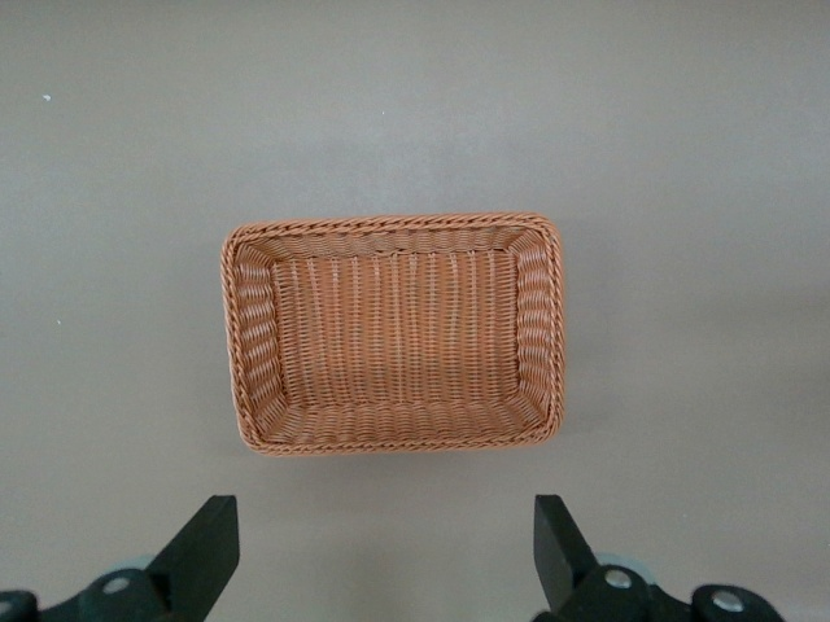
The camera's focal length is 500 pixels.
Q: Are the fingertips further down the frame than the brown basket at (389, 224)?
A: Yes
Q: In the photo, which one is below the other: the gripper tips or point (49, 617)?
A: Point (49, 617)
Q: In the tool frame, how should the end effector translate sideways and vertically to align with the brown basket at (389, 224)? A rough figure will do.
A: Left 2 centimeters and up 12 centimeters
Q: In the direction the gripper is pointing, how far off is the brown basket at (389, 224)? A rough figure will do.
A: Roughly 35 centimeters
